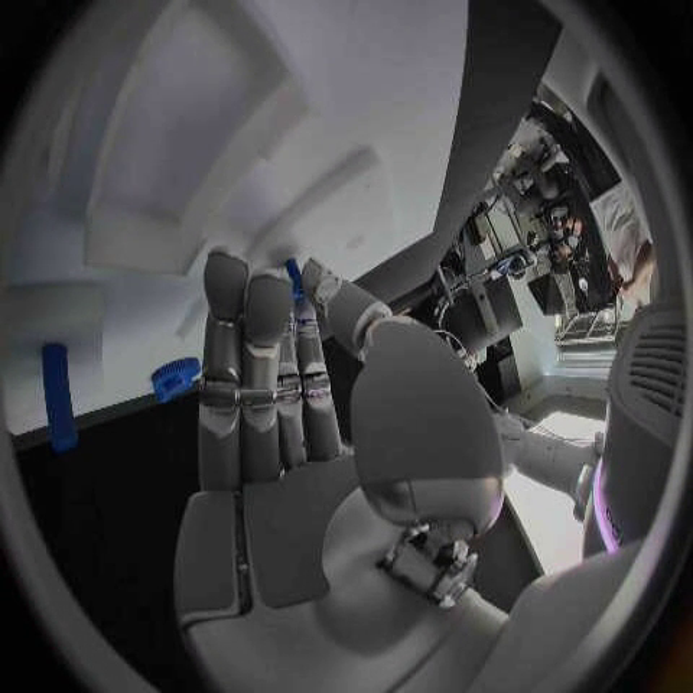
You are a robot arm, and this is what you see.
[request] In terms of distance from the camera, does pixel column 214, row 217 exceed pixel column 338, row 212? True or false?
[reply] False
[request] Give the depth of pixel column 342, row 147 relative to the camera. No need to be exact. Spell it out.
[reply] Seventy millimetres
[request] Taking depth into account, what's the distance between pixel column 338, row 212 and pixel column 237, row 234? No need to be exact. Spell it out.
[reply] Sixty-one millimetres
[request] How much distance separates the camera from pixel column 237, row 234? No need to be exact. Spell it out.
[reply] Eighty-five millimetres
